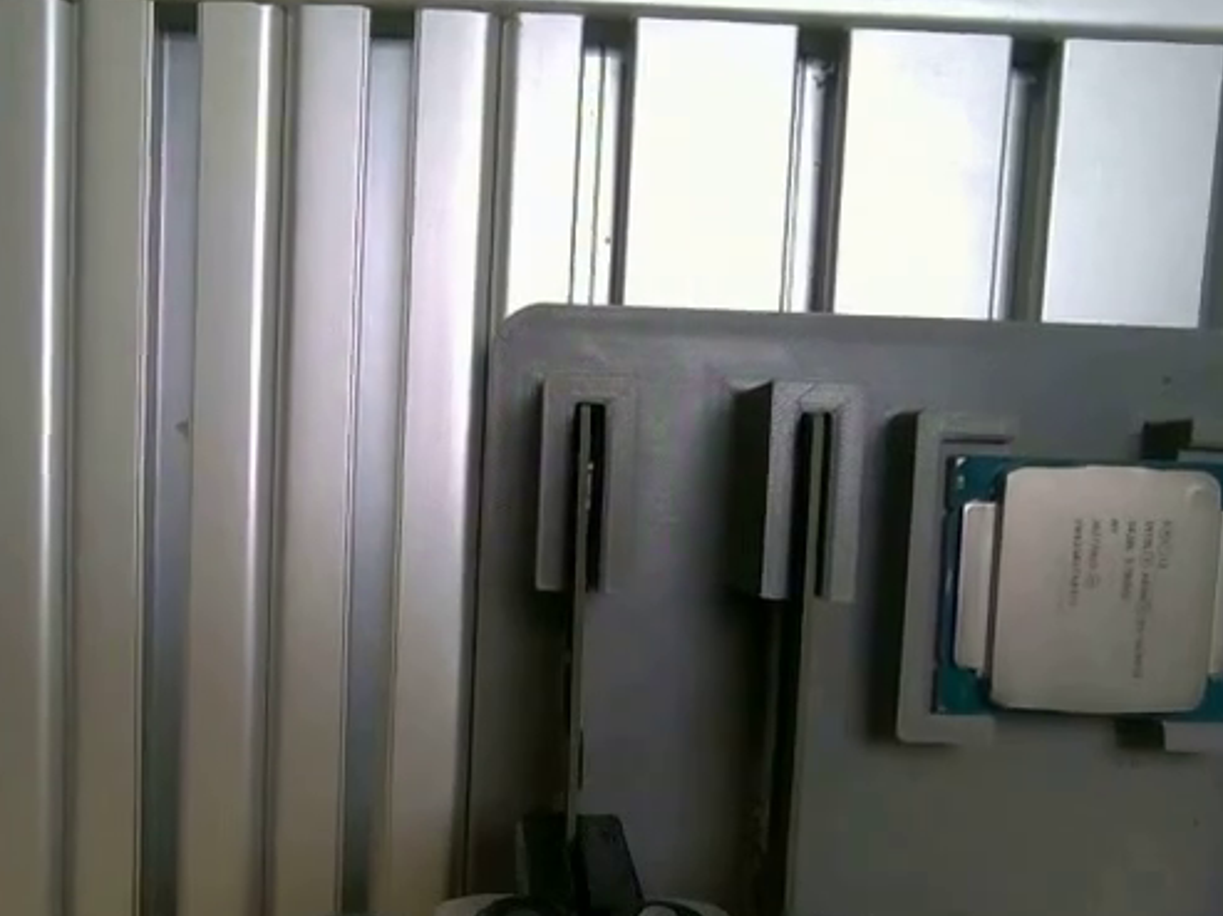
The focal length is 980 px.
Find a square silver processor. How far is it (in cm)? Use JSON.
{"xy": [1105, 554], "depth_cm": 16.4}
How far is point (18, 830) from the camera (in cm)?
19.0
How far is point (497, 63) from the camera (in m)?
0.180
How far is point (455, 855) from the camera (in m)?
0.189
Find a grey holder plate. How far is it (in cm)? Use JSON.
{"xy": [1082, 862], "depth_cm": 18.2}
